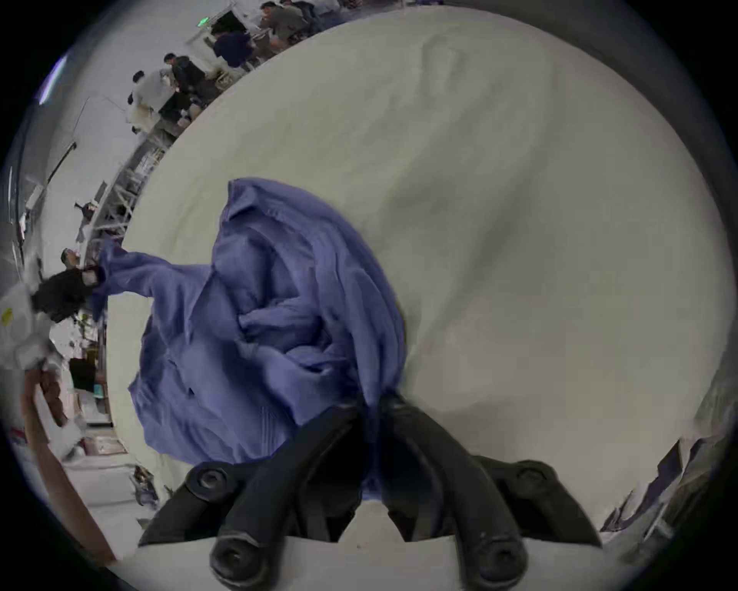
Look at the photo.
Question: hey which is further back, pixel x=243, y=287 or pixel x=359, y=161
Answer: pixel x=359, y=161

Question: At what distance from the camera does pixel x=228, y=169 appear (centimeters)?
Answer: 23.7

Question: Give me the direct distance from pixel x=334, y=191 to pixel x=228, y=169. Report lengths in centimeters.
Answer: 21.4

Question: From the viewpoint of this shot, is pixel x=243, y=196 under 28 cm away?
Answer: yes

Question: Next, the distance between pixel x=451, y=144 and pixel x=359, y=161. Report lengths in centimeters.
Answer: 7.6

Question: Checking: how far is pixel x=217, y=156 from my camera right now (centimeters)?
Answer: 27.2

Question: Pixel x=334, y=191 — depth (centimeters)?
Answer: 15.8

